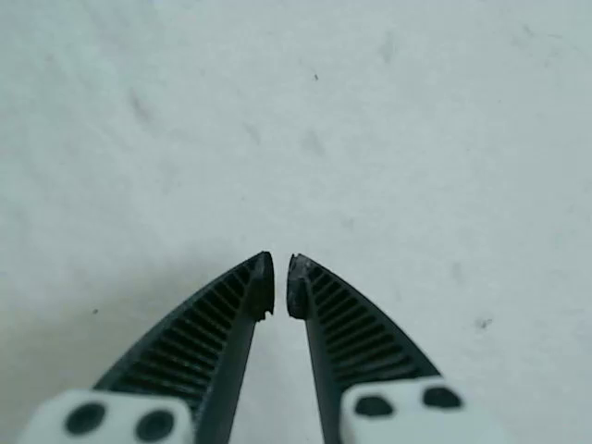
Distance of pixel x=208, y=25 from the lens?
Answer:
Depth: 160 millimeters.
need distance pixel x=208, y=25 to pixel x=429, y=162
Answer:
102 millimeters or so.
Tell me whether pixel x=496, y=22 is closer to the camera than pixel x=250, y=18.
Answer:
no
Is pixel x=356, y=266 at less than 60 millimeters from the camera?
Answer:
no
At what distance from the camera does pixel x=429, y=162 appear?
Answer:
About 171 millimeters from the camera.
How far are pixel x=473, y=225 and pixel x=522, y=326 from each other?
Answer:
About 44 millimeters, straight-line.
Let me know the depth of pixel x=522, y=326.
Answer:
168 millimeters.
